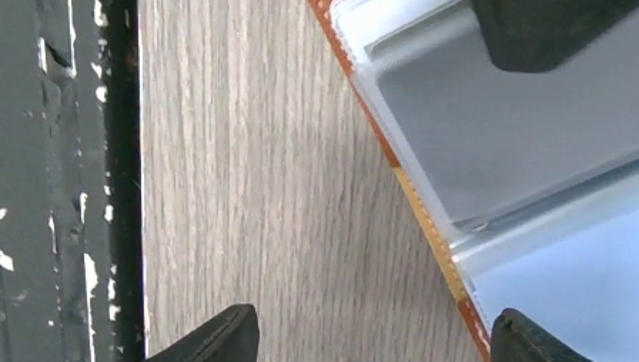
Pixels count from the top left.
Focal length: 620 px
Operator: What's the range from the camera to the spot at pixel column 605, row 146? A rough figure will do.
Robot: 148mm.
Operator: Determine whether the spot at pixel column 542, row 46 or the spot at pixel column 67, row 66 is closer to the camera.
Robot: The spot at pixel column 542, row 46.
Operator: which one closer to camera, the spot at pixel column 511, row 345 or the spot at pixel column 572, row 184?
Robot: The spot at pixel column 511, row 345.
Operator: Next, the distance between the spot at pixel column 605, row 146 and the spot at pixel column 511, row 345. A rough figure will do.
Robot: 60mm.
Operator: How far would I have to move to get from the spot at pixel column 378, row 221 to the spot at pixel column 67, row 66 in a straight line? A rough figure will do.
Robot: 100mm.
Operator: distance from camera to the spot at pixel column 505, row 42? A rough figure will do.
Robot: 112mm.
